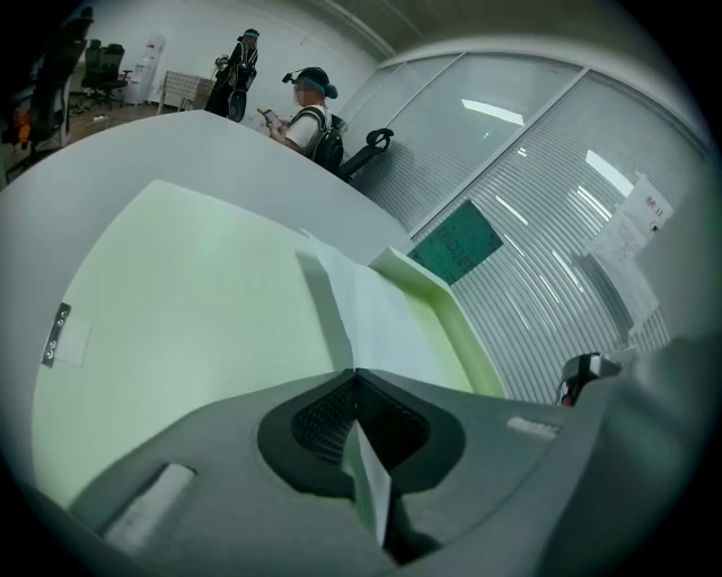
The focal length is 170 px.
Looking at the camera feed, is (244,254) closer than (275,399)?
No

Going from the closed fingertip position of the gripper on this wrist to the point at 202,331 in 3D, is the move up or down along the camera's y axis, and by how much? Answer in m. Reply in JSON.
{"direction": "up", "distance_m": 0.024}

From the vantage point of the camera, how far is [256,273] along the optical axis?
0.138 metres

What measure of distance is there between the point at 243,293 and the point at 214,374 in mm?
64

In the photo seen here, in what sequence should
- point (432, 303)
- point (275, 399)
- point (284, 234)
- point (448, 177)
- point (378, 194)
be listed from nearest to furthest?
point (275, 399), point (284, 234), point (432, 303), point (448, 177), point (378, 194)

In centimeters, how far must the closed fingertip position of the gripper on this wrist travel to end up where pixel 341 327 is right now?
6.2

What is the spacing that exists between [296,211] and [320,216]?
0.058m

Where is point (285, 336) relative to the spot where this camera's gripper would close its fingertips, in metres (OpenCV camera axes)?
(-0.065, -0.015, 0.014)

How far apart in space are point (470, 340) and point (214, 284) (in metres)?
0.391

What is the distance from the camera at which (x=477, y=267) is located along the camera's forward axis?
0.599 meters

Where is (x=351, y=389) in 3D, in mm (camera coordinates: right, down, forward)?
(-5, 65, 98)

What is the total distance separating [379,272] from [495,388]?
309 mm

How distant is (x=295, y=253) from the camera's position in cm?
18.8

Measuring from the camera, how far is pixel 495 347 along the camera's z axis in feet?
1.628

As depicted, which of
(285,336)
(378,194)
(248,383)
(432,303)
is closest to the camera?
(248,383)

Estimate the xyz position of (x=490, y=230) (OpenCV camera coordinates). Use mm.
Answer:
(388, -168, 420)

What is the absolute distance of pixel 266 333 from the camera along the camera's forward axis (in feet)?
0.377

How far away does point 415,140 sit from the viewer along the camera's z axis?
0.951 meters

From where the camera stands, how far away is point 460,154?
696 mm

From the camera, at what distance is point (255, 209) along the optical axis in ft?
0.627

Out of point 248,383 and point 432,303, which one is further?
point 432,303

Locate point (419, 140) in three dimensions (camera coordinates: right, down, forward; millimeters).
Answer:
(411, -1015, 926)

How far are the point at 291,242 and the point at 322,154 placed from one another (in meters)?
1.078

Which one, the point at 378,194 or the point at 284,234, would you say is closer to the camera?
the point at 284,234

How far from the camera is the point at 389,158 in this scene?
3.651ft

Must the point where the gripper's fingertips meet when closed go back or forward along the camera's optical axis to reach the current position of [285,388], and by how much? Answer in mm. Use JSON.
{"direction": "back", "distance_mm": 31}

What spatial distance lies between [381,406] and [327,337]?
0.269 ft
